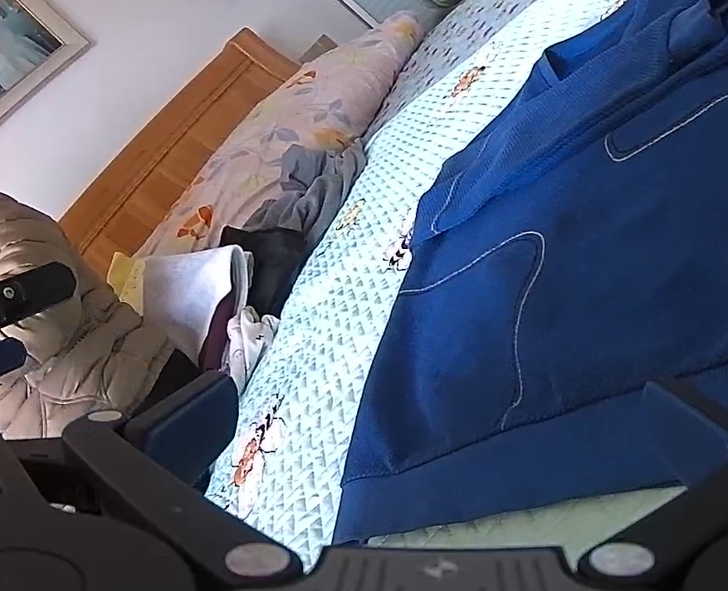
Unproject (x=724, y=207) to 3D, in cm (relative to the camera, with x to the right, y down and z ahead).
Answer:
(17.4, -4.0, 26.4)

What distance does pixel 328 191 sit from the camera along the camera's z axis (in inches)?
44.19

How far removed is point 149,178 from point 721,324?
1.753 m

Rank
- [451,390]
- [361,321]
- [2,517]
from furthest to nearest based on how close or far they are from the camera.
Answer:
[361,321] > [451,390] > [2,517]

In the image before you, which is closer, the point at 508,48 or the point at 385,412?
the point at 385,412

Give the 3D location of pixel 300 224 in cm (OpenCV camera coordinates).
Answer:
(-11.3, -12.3, 108.3)

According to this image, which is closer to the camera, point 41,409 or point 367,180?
point 41,409

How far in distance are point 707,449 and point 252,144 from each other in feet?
4.816

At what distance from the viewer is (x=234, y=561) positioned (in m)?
0.060

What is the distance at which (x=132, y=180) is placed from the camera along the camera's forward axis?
5.654 ft

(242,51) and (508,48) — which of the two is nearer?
(508,48)

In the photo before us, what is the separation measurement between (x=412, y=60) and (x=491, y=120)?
1.145 metres

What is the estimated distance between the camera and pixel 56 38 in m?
1.835

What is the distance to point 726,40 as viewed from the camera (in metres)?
0.332

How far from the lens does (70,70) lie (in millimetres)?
1852

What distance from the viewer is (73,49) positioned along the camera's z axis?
1.869m

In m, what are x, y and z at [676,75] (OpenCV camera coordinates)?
(0.210, -0.147, 0.363)

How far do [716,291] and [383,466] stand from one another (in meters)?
0.228

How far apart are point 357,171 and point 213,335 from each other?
443mm

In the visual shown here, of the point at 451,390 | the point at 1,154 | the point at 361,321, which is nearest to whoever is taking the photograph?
the point at 451,390

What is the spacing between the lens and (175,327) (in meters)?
0.995

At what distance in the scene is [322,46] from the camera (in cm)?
263.5

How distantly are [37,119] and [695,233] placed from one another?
6.463 feet
